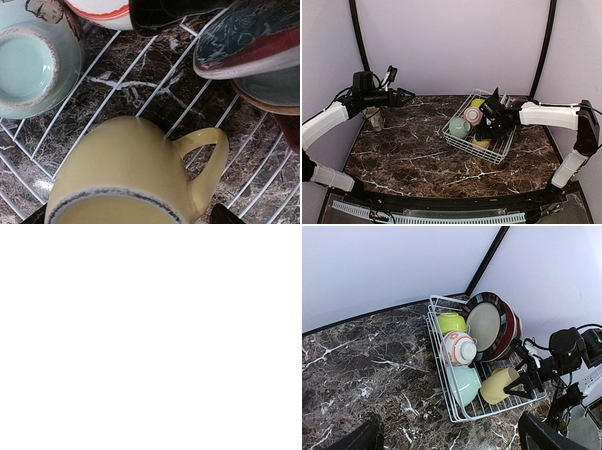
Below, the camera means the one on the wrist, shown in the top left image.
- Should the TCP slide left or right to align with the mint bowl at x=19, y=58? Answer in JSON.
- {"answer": "left"}
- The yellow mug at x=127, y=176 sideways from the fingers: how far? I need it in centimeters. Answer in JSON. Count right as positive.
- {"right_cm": -0.2}
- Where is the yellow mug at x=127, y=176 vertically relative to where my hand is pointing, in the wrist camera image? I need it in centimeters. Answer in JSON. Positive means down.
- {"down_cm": -4.2}
